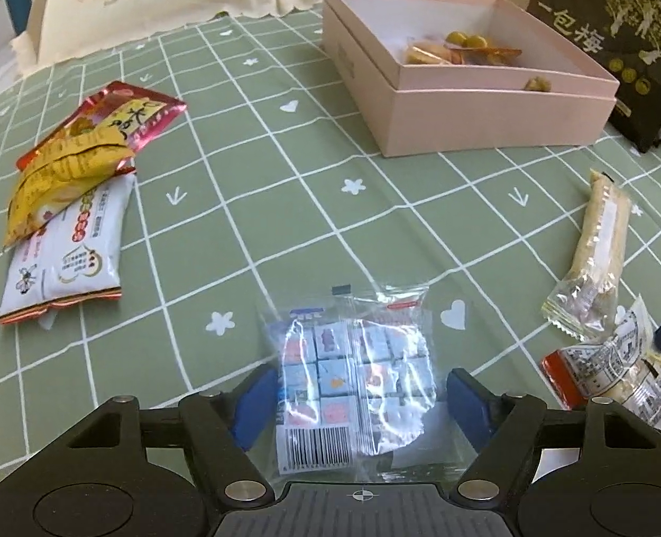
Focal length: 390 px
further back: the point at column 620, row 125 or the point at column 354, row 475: The point at column 620, row 125.
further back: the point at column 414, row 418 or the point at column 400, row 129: The point at column 400, row 129.
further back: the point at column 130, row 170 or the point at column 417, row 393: The point at column 130, row 170.
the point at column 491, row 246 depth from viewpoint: 8.2 inches.
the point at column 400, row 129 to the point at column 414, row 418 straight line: 6.8 inches.
